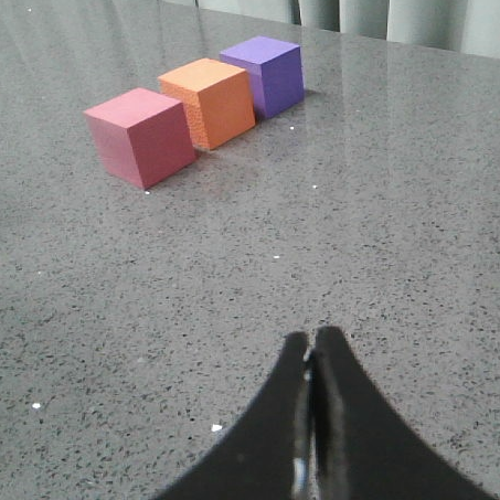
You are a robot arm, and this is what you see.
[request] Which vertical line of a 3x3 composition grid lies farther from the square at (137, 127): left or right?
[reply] right
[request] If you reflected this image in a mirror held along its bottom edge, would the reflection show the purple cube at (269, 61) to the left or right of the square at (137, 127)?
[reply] right
